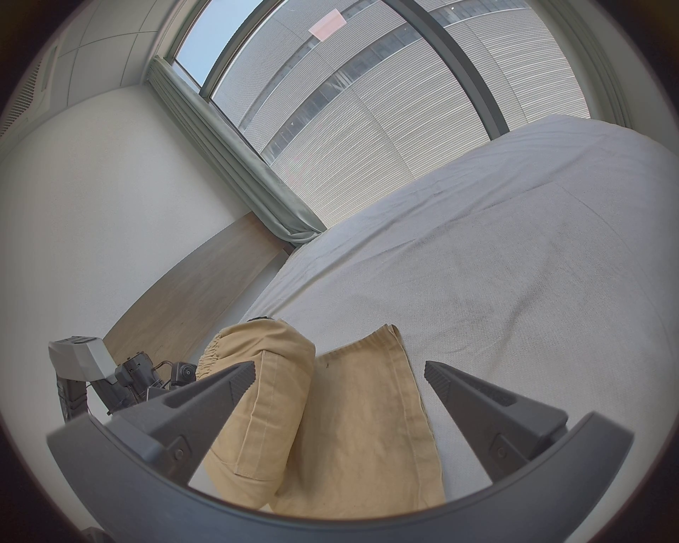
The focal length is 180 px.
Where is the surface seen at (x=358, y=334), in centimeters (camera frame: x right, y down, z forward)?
(3.6, 11.1, 31.5)

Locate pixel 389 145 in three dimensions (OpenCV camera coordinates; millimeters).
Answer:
(309, -774, 962)

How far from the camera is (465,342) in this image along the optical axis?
0.591 feet

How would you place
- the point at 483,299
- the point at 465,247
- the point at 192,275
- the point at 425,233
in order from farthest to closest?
the point at 192,275
the point at 425,233
the point at 465,247
the point at 483,299

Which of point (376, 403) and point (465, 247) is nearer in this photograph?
point (376, 403)

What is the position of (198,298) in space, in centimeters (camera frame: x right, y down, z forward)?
(-77.7, 14.3, 85.6)

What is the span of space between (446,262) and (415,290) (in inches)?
3.06

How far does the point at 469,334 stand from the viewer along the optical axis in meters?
0.183

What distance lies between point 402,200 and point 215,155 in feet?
4.447

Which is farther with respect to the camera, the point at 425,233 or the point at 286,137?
the point at 286,137

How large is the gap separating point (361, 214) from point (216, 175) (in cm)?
120.9

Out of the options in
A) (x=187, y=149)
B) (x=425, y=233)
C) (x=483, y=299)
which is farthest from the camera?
(x=187, y=149)

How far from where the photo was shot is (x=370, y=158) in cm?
103.9

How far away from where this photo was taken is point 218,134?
977mm

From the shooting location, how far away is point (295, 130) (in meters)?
1.035

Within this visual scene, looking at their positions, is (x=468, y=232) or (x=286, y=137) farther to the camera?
(x=286, y=137)

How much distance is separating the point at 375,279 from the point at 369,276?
32mm

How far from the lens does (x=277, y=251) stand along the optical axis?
1.363 meters

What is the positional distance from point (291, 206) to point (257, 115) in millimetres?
755

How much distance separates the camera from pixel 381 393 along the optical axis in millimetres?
200

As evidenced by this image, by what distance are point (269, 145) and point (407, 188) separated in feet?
3.398

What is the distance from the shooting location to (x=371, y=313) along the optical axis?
338mm

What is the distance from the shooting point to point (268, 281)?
4.089 feet
